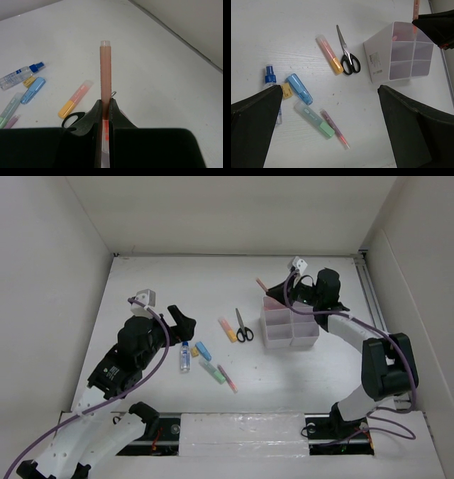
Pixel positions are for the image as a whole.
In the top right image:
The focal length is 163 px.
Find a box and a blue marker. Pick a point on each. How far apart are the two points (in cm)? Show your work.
Box: pixel (381, 57), depth ≈ 45.8 cm
Blue marker: pixel (299, 89), depth ≈ 38.1 cm
Difference in the image plane ≈ 22.8 cm
Depth difference = 45.8 − 38.1 = 7.7 cm
Total distance = √(difference in the image plane² + depth difference²) = √(22.8² + 7.7²) = 24.1 cm
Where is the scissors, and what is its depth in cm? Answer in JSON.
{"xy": [345, 53], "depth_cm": 48.0}
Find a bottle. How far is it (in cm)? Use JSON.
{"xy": [269, 80], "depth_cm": 34.5}
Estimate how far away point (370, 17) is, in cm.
57.3
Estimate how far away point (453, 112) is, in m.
0.67
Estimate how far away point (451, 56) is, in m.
0.76
